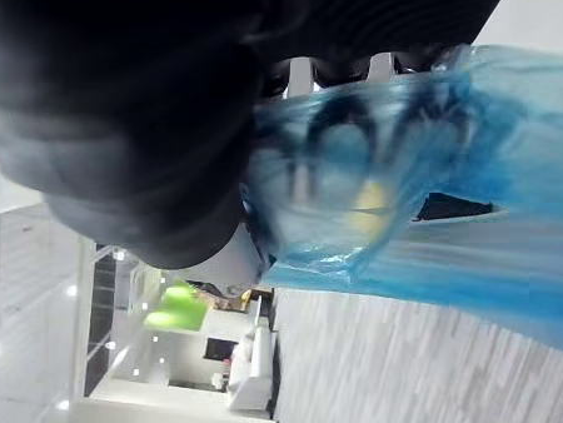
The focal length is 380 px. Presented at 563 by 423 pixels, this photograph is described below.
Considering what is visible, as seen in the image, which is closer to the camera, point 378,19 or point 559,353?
point 378,19

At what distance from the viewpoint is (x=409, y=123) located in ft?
0.263

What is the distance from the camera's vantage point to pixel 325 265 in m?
0.094

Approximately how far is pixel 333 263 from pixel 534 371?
109.9cm

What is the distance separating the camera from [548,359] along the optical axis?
2.915 ft

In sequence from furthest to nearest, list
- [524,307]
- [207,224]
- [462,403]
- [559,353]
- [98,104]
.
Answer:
1. [462,403]
2. [559,353]
3. [524,307]
4. [207,224]
5. [98,104]

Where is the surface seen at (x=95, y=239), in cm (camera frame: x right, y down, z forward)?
(-3.5, 0.5, 7.1)

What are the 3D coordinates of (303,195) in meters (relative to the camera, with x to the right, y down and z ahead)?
(0.005, -0.003, 0.083)

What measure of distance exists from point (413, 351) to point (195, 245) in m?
1.684

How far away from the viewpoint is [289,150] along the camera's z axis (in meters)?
0.079

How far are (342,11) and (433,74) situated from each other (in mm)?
33

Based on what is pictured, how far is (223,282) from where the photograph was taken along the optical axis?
0.319 ft

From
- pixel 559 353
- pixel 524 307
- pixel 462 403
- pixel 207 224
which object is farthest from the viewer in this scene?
pixel 462 403

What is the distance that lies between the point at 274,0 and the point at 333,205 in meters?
0.047

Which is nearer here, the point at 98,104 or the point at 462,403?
the point at 98,104

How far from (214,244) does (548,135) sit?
7.4cm

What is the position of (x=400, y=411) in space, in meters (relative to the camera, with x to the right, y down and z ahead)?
(0.499, 0.837, 1.535)

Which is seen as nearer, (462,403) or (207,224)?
(207,224)

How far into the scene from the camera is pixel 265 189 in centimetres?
8.2

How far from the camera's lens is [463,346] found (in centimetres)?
123.0

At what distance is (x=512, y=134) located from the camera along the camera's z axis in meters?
0.083

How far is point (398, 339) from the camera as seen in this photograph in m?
1.706

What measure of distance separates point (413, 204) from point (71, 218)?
2.70 inches
